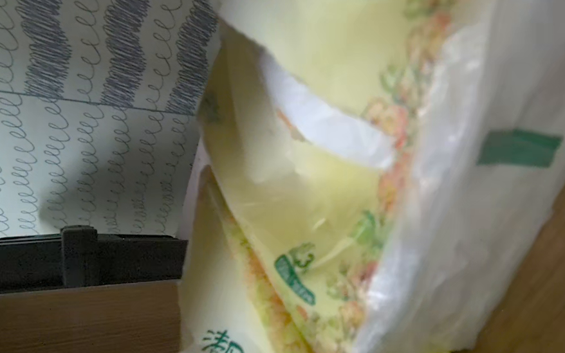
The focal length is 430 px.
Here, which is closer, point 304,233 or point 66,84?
point 304,233

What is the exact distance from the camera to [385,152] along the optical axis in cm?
7.1

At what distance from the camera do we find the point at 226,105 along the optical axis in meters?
0.145

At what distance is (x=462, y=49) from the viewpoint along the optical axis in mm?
57

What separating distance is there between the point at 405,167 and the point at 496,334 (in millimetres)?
58

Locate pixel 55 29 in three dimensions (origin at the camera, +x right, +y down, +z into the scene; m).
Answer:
(-0.174, -0.106, 0.417)

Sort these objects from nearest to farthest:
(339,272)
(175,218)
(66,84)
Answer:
(339,272) < (66,84) < (175,218)

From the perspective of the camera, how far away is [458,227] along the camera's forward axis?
0.069m

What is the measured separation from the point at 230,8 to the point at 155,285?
312mm

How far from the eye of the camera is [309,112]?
0.092 metres

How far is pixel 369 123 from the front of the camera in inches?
2.83

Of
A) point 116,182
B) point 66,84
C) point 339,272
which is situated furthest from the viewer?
point 116,182

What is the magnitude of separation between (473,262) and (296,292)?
3.8cm

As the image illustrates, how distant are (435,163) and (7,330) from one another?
13.20 inches

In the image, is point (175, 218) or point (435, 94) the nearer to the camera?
point (435, 94)

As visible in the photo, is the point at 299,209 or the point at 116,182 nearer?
the point at 299,209

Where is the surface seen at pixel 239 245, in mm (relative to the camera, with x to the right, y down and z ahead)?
(-11, 19, 130)

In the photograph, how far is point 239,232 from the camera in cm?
13.2

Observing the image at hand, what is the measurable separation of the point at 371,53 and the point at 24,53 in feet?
1.399

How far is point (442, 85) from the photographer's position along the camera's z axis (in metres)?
0.060

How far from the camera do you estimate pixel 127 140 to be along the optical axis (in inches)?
20.37

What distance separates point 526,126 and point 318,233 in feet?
0.150

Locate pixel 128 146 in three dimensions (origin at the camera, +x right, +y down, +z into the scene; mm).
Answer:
(-157, -26, 524)
